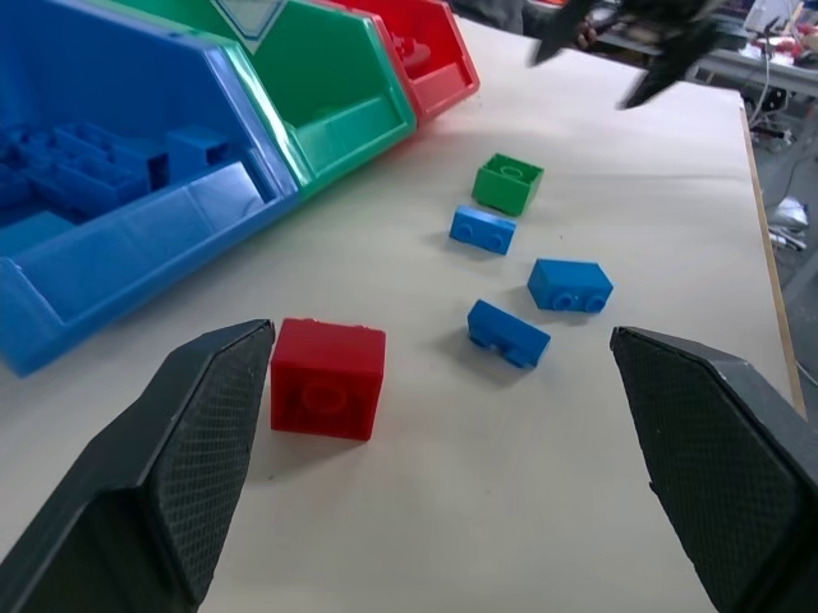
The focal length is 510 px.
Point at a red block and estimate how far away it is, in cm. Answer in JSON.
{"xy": [326, 378], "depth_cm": 14.0}
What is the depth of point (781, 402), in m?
0.07
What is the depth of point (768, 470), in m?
0.06
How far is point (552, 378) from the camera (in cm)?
18.9
